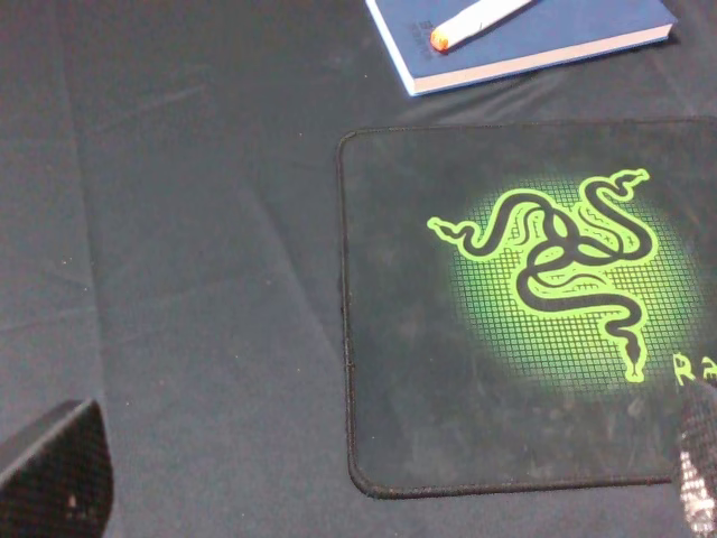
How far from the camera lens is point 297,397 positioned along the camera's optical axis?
14.28 inches

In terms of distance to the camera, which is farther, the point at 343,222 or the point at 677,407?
the point at 343,222

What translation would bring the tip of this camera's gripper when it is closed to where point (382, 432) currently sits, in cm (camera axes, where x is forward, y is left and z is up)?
(22.9, -0.6, -5.2)

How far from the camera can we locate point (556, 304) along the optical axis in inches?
15.52

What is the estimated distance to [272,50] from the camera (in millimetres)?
506

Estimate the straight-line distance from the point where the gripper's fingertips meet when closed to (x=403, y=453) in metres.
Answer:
0.233

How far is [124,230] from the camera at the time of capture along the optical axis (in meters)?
0.418

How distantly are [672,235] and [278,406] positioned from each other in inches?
10.28

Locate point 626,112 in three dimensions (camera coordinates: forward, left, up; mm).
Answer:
(481, -184, 112)

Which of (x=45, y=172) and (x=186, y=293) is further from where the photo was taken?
(x=45, y=172)

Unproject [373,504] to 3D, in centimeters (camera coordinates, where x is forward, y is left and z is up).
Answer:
(33.5, -0.4, -11.4)

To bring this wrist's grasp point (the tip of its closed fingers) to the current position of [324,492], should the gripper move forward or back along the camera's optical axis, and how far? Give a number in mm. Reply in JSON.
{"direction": "forward", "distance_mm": 214}

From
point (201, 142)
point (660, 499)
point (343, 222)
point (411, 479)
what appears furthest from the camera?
point (201, 142)

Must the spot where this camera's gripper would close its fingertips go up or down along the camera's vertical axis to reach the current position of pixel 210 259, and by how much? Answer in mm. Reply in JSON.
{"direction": "up", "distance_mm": 38}

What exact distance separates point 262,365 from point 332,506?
8.4 cm

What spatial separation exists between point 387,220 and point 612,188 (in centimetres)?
14.8

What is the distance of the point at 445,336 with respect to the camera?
382 millimetres

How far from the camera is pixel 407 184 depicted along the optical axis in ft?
1.442

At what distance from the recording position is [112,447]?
100mm

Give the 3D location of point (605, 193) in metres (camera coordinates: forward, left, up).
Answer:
(0.439, -0.154, 0.051)

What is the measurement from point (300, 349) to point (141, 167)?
170mm

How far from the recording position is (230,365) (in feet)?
1.219

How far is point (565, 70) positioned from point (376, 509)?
343 mm

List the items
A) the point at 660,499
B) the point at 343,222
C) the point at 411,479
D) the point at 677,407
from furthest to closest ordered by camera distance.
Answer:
the point at 343,222 → the point at 677,407 → the point at 411,479 → the point at 660,499

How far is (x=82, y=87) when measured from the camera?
483 millimetres

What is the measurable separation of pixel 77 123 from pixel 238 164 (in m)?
0.116
